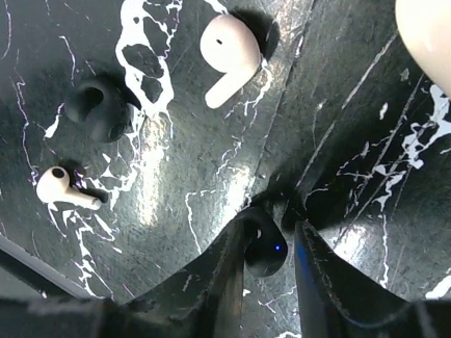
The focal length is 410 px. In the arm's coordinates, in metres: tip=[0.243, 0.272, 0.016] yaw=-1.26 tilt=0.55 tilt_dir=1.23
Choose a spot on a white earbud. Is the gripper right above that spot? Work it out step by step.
White earbud: pixel (229, 46)
Going straight down, the gripper lands at: (268, 225)
Gap right in the picture ≈ -0.007 m
Gap up in the picture ≈ 0.066 m
Picture right, in the arm's axes = (cos(yaw), sin(yaw)) = (cos(-1.26), sin(-1.26)) = (0.306, -0.952)
Picture up, in the arm's axes = (-sin(yaw), cos(yaw)) = (0.952, 0.306)
Move = gap right * picture right + gap up * picture up = -0.007 * (0.306, -0.952) + 0.066 * (0.952, 0.306) = (0.061, 0.027) m
Target = tip + move = (0.243, 0.272) + (0.061, 0.027) = (0.304, 0.299) m
Distance to move = sqrt(0.061^2 + 0.027^2) = 0.067 m
Lined up (within 0.02 m)? 0.067 >= 0.02, so no
